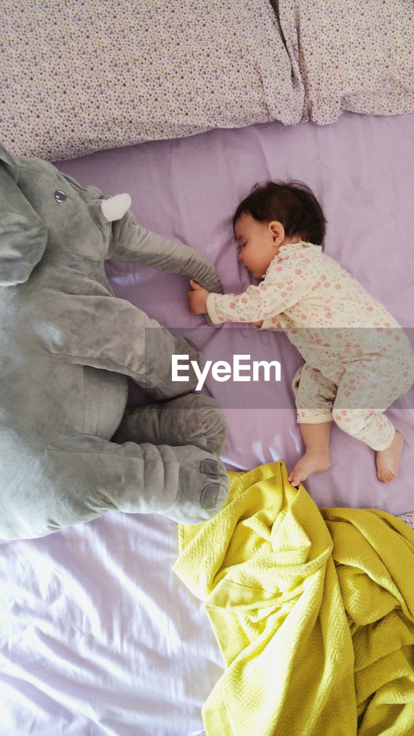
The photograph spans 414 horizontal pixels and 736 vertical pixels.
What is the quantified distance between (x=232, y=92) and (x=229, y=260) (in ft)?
1.18

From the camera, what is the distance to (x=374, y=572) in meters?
0.88

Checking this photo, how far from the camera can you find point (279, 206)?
1050 mm

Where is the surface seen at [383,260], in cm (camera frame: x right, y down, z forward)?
(42, -25, 113)

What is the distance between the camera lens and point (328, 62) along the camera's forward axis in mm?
1083

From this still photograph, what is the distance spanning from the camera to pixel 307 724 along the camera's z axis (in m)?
0.80

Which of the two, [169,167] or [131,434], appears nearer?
[131,434]

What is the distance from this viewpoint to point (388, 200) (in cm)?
116

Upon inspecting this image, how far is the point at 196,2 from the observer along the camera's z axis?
40.7 inches

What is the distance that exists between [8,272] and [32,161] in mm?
209

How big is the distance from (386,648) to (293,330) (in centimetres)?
63

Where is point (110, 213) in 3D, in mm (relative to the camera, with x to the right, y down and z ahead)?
(-170, -272, 845)

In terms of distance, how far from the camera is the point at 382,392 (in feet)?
3.33

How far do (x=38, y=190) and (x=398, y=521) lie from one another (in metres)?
0.92

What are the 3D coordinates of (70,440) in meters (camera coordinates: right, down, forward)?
(-0.21, 0.11, 0.73)

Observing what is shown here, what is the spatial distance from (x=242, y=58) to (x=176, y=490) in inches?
36.1

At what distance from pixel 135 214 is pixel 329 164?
49 cm

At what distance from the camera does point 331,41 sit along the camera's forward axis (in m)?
1.08

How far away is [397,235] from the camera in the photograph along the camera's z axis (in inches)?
45.1

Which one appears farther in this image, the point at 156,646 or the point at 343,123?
the point at 343,123

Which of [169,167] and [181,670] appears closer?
[181,670]
